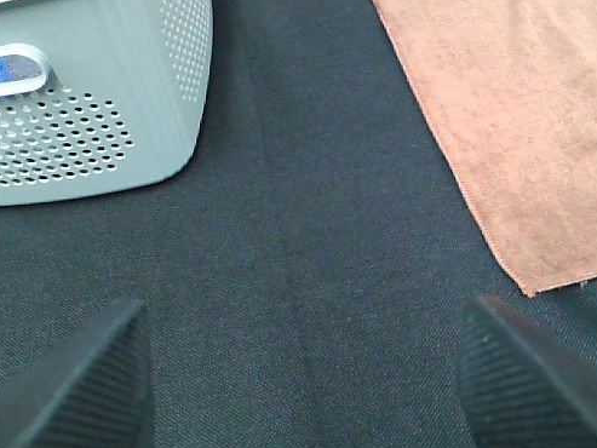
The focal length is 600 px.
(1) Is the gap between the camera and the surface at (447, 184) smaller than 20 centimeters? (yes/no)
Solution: No.
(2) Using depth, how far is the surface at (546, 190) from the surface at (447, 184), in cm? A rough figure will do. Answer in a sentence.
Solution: The segment joining the surface at (546, 190) and the surface at (447, 184) has a length of 7 centimeters.
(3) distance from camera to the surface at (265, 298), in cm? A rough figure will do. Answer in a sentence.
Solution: The surface at (265, 298) is at a depth of 41 centimeters.
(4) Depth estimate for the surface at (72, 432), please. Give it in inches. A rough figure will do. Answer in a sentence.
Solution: From the viewpoint of this photo, the surface at (72, 432) is 3 inches away.
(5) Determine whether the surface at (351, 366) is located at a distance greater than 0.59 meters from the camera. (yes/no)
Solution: No.
